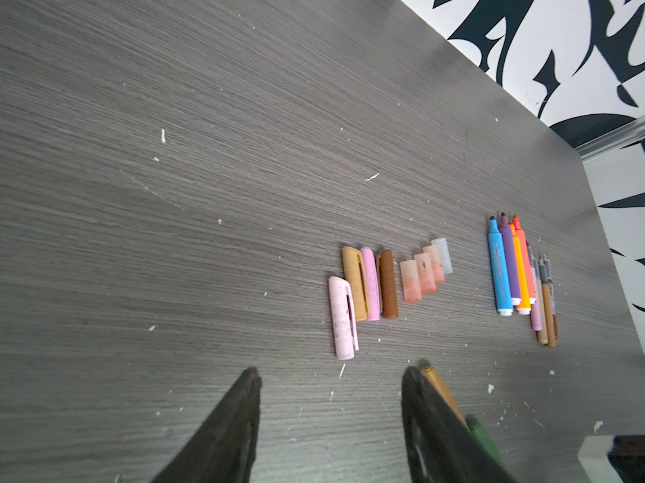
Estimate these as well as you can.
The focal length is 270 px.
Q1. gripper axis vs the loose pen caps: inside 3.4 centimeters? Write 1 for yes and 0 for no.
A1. 0

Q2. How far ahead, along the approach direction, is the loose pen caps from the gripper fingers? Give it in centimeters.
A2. 12.5 centimeters

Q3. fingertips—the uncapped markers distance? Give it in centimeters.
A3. 36.3 centimeters

